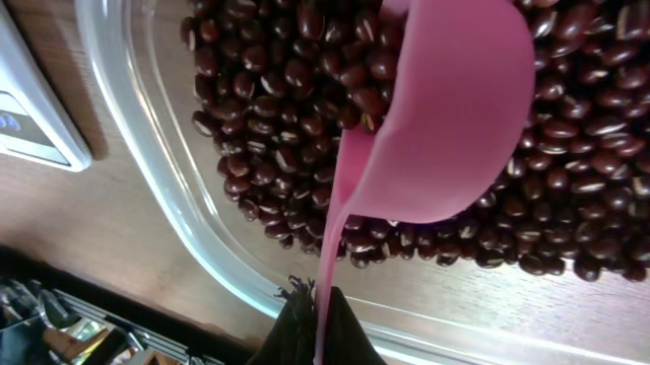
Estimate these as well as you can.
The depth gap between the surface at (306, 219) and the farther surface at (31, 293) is 33 centimeters.
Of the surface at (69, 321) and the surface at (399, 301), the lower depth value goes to the surface at (399, 301).
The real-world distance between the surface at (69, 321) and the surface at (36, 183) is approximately 27 centimeters.
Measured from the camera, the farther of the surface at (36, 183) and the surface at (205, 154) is the surface at (36, 183).
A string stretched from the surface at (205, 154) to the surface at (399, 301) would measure 15 centimeters.
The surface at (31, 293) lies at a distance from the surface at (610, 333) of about 59 centimeters.
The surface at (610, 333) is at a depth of 16 centimeters.
